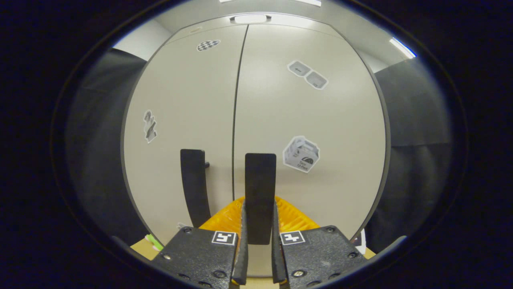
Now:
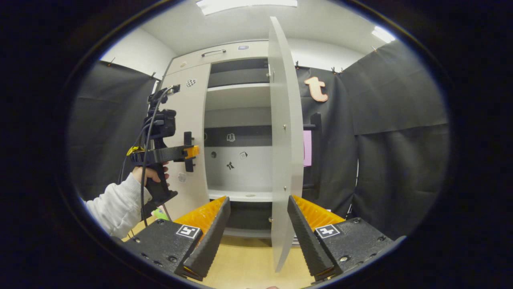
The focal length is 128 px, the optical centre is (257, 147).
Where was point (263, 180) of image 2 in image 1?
hidden
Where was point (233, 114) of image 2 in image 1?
hidden
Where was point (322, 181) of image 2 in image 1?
hidden
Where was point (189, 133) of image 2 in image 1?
[200, 155]
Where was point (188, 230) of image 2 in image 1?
on the gripper
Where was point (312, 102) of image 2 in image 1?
hidden
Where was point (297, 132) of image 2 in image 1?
moved
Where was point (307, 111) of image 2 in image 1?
hidden
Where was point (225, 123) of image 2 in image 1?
hidden
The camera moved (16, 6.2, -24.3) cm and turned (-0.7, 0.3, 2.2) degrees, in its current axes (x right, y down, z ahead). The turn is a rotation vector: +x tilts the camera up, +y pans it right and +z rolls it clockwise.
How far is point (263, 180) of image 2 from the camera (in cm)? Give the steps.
Match in image 1: hidden, so can't triangulate
Depth by eye ~ 70.2 cm
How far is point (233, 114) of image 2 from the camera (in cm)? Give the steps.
Match in image 1: hidden, so can't triangulate
Depth by eye ~ 70.9 cm
